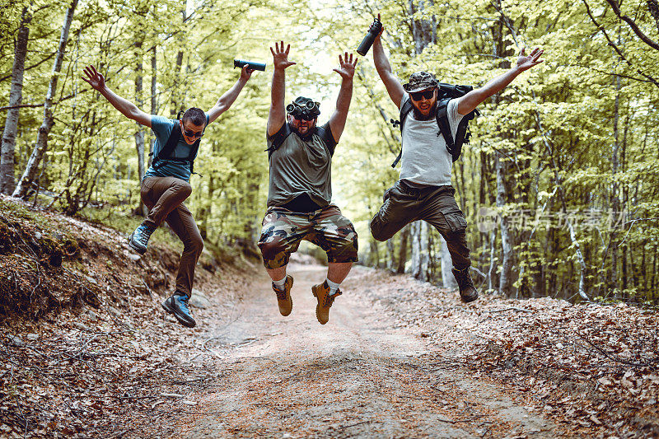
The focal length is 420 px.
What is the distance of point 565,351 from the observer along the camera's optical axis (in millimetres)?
4730

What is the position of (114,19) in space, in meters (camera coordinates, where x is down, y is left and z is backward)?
(-4.52, 4.86, -9.55)

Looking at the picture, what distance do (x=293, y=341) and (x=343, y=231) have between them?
10.3ft

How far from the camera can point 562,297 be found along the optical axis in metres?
14.5

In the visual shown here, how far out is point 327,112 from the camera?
17.9 meters

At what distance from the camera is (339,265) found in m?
5.16

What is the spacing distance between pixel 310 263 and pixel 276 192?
41.4m

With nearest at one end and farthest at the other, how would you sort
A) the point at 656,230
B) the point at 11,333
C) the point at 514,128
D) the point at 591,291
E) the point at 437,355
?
the point at 11,333 → the point at 437,355 → the point at 656,230 → the point at 514,128 → the point at 591,291

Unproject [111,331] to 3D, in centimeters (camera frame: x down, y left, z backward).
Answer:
(161, 313, -607)

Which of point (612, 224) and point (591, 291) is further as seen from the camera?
point (591, 291)

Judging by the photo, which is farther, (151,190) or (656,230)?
(656,230)

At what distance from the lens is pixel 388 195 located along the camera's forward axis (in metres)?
5.05

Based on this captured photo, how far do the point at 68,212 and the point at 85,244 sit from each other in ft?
6.32

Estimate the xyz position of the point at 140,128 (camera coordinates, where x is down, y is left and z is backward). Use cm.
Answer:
(-216, 451, -1010)

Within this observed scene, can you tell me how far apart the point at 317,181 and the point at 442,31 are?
763 centimetres

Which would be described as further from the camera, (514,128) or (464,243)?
(514,128)

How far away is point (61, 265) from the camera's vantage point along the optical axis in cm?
623

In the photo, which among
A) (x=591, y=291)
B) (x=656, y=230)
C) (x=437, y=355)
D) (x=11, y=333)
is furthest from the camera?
(x=591, y=291)

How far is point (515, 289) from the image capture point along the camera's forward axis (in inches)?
501

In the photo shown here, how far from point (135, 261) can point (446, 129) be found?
23.3ft

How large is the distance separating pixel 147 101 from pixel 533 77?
9.87 meters

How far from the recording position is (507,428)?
345 cm

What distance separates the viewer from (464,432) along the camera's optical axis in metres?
3.33
